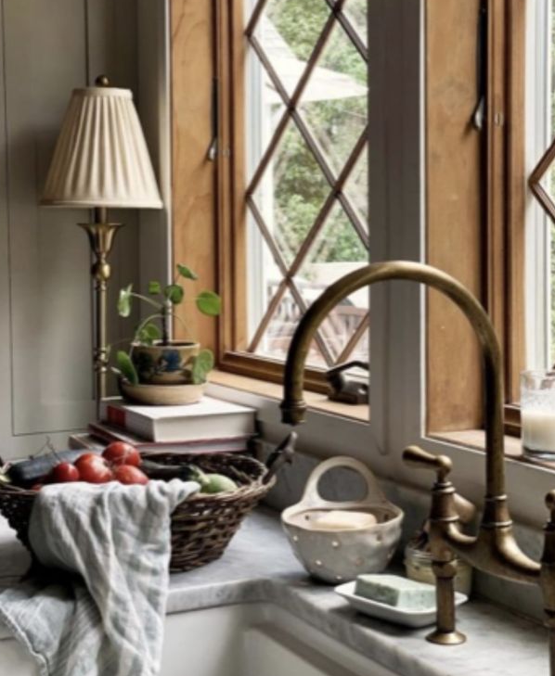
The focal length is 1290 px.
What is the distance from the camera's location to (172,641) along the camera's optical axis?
1.78 m

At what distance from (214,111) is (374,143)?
0.80 meters

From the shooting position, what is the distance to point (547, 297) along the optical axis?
180 centimetres

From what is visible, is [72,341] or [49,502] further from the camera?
[72,341]

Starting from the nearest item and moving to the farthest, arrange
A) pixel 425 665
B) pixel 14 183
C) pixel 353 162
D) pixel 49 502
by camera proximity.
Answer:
pixel 425 665, pixel 49 502, pixel 353 162, pixel 14 183

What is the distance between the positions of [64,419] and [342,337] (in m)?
0.74

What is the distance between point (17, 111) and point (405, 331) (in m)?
1.14

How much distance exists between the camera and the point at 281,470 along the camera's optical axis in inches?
87.2

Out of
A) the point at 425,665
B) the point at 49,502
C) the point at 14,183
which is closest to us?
the point at 425,665

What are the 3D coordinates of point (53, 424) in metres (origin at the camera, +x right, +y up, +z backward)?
(-0.47, -0.18, -2.70)

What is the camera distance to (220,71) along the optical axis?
2.62m

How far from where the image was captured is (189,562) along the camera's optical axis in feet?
6.06

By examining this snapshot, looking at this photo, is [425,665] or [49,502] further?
[49,502]

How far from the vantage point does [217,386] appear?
2.47 metres

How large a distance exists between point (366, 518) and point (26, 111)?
4.23 ft

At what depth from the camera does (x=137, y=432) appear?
229 centimetres

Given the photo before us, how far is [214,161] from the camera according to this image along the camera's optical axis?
2.64 m

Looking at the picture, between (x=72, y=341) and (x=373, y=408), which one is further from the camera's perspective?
(x=72, y=341)

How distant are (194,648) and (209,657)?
0.09 ft

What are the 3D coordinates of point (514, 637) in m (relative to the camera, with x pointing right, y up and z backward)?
(0.28, -0.36, -1.54)

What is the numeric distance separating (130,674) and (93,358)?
1144 mm

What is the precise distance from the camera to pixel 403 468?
1.89 metres

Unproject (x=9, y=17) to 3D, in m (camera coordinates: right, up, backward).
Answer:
(-0.54, 0.65, -2.60)
